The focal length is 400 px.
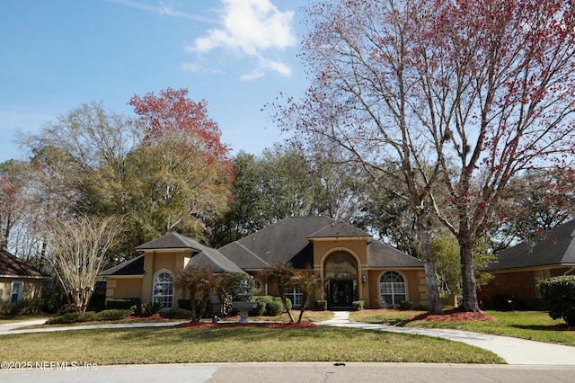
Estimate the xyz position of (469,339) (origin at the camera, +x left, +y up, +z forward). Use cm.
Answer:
(-534, -434, 1177)

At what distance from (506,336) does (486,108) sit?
9.00 metres

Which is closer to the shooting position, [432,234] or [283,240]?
[283,240]

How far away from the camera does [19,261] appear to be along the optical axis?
28375mm

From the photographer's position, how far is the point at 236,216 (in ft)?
131

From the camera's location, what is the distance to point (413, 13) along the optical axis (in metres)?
17.0

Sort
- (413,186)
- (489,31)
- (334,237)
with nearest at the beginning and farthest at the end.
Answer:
(489,31), (413,186), (334,237)

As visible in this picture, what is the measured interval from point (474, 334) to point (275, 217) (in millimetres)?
27757

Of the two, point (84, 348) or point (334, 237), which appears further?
point (334, 237)

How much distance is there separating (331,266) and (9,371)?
20988 mm

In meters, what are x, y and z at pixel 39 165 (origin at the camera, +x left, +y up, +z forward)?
(17.95, 1.86, 29.08)

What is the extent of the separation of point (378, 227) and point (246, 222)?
13961 millimetres

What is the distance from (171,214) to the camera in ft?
93.9

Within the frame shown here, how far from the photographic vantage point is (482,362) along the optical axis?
854 centimetres

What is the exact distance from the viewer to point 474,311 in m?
17.1

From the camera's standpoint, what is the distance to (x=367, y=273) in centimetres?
2652

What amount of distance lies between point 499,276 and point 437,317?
14835 millimetres

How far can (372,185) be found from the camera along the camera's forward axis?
765 inches

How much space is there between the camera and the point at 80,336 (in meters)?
13.5

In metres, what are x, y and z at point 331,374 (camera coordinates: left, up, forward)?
(-0.83, -3.47, 7.61)

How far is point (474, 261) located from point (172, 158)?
859 inches

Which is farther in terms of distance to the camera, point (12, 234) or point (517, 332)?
point (12, 234)

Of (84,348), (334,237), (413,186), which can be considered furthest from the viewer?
(334,237)
